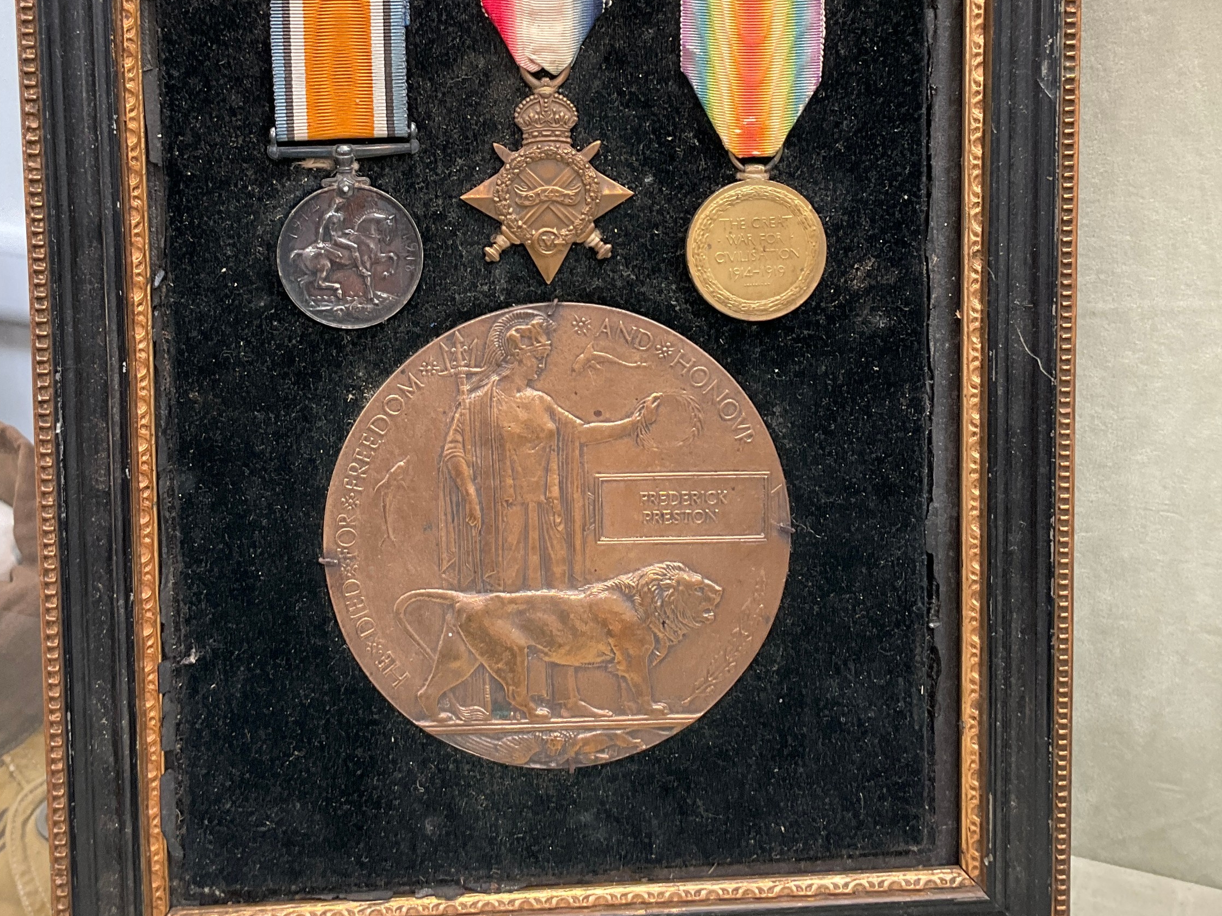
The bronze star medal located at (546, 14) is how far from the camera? ~45.8 centimetres.
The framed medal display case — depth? ~46.6 centimetres.
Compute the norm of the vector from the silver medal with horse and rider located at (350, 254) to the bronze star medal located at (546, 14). ~7.8 centimetres.
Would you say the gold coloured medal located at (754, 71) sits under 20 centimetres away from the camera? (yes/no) No.
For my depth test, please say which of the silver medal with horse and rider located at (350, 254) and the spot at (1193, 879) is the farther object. The spot at (1193, 879).
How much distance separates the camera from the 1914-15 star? ~46.3 centimetres.
